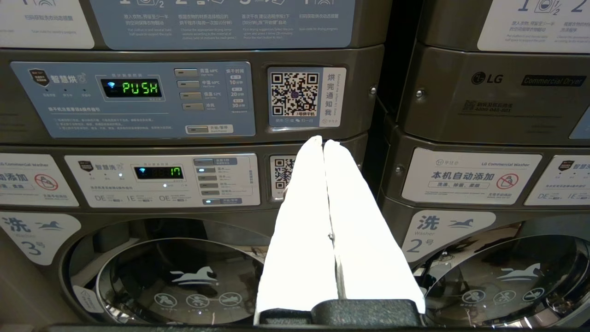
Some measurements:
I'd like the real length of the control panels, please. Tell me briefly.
Best guess, 28.4 cm.
